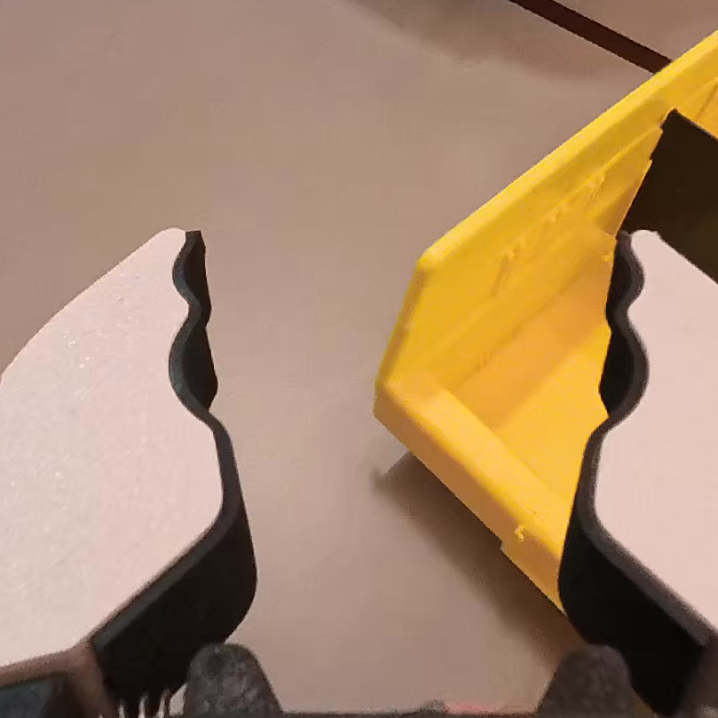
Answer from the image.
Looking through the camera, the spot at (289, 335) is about 29.7 centimeters away.
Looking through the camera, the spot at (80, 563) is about 7.3 centimeters away.
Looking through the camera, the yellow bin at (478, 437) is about 22.5 centimeters away.
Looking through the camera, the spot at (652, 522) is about 7.3 centimeters away.
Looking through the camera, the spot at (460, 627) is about 25.0 centimeters away.
